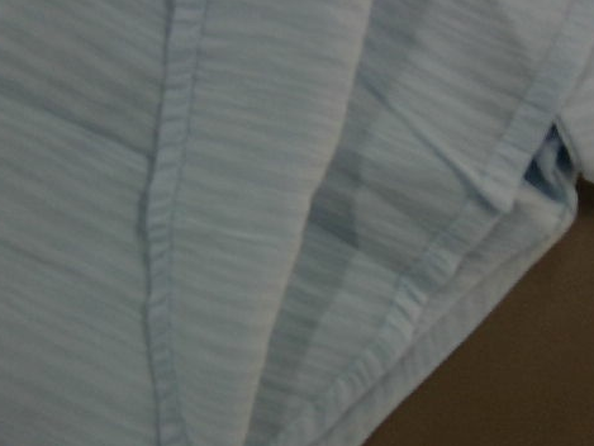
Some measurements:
Seen from the camera, the surface at (x=39, y=146) lies at a depth of 0.133m.
Seen from the camera, the surface at (x=383, y=261) lies at a depth of 0.150m.
The distance between the camera and the surface at (x=290, y=286) comes out to 0.148m.
The Euclidean distance from the surface at (x=217, y=212) to the surface at (x=39, y=146) measures 0.043m.
Relative to the camera, the surface at (x=217, y=212) sits at a depth of 0.142m.
In camera coordinates, the surface at (x=364, y=337) has a depth of 0.153m.
